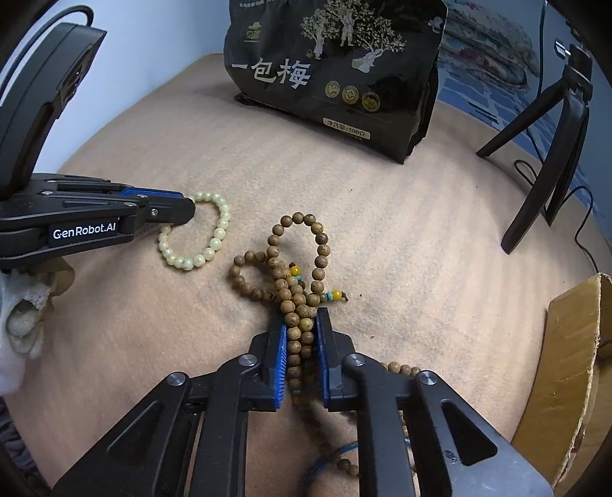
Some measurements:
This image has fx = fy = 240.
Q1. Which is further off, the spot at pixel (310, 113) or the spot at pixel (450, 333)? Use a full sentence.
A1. When the spot at pixel (310, 113) and the spot at pixel (450, 333) are compared by camera distance, the farther is the spot at pixel (310, 113).

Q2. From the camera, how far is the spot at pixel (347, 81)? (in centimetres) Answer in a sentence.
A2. The camera's distance to the spot at pixel (347, 81) comes out to 15.1 cm.

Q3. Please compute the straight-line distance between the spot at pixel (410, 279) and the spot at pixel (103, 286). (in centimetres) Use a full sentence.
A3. The straight-line distance between the spot at pixel (410, 279) and the spot at pixel (103, 286) is 21.3 cm.

